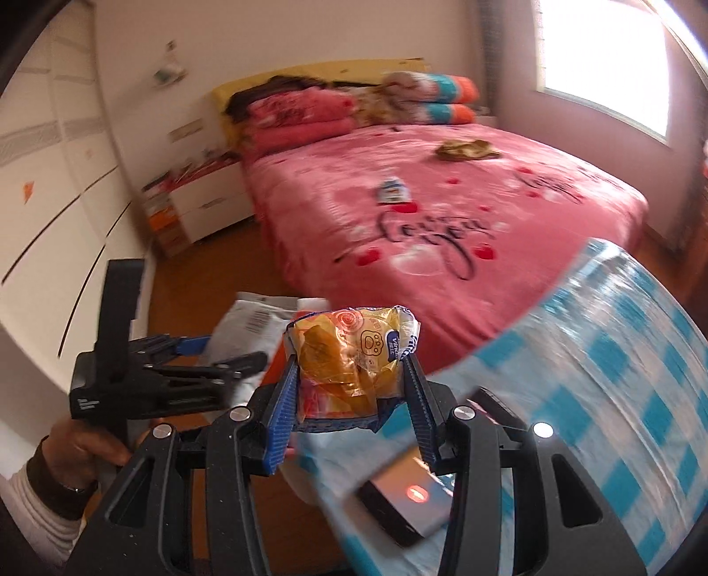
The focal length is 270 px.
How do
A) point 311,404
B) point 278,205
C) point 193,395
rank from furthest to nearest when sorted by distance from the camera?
1. point 278,205
2. point 193,395
3. point 311,404

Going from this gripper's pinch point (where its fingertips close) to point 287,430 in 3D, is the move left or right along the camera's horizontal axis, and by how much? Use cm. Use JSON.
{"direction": "left", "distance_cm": 2.6}

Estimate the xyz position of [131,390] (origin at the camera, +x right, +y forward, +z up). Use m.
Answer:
(-0.142, 0.120, -0.061)

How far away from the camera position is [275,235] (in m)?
1.025

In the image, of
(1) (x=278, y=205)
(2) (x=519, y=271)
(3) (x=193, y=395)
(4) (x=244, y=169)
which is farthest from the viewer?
(4) (x=244, y=169)

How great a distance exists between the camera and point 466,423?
0.227 ft

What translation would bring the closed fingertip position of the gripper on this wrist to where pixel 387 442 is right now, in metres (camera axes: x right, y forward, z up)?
(0.023, 0.060, -0.079)

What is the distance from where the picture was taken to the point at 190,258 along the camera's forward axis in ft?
5.135

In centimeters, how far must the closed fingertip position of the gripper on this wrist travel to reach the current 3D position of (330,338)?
2.5

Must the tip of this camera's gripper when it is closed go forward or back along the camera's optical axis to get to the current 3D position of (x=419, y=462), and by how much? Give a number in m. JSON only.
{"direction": "forward", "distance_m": 0.041}

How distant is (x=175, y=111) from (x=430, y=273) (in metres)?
2.073

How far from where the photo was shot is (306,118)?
1.318 meters

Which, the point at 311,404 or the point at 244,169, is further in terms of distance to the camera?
the point at 244,169

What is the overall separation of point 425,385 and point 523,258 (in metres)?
0.511

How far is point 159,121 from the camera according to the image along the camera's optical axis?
1272mm

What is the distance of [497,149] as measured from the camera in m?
1.086

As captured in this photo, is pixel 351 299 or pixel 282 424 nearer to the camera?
pixel 282 424

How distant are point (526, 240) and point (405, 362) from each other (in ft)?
1.878

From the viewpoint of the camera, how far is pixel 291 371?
0.104 metres

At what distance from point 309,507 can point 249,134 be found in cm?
183.2

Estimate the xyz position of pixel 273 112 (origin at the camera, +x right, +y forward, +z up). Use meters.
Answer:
(-0.455, 1.203, 0.990)

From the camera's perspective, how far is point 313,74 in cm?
155.0

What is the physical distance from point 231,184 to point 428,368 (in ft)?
5.458

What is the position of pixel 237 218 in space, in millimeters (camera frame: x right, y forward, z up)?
(-807, 1679, 508)

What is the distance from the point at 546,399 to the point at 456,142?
1.121 metres

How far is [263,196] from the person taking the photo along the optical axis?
43.58 inches

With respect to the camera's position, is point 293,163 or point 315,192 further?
point 293,163
